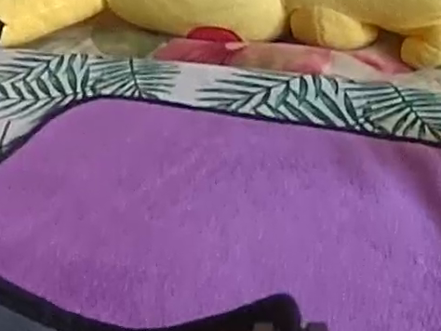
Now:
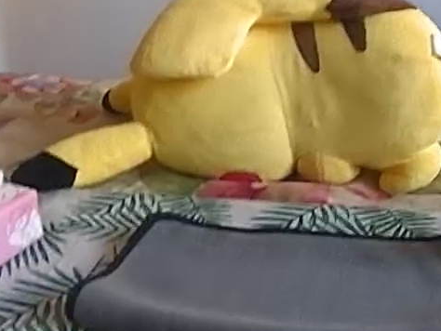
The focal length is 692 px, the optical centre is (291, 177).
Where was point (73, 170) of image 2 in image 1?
out of view
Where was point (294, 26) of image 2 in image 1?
out of view
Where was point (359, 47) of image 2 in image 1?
out of view
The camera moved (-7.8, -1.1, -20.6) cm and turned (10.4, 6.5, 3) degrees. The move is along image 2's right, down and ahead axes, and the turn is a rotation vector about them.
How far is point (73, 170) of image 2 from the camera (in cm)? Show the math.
Match in image 1: out of view, so can't triangulate
Estimated depth: about 73.8 cm
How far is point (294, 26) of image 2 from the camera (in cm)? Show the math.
Match in image 1: out of view, so can't triangulate
Estimated depth: about 78.3 cm
